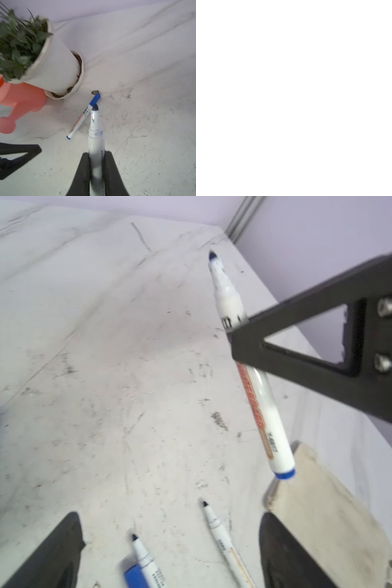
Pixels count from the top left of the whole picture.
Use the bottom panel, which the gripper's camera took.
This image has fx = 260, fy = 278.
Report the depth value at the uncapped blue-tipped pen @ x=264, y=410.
about 15 centimeters

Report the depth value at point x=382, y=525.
about 41 centimeters

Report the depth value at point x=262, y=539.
about 10 centimeters

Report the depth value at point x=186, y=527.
about 26 centimeters

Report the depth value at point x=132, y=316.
about 35 centimeters

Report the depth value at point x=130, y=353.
about 32 centimeters

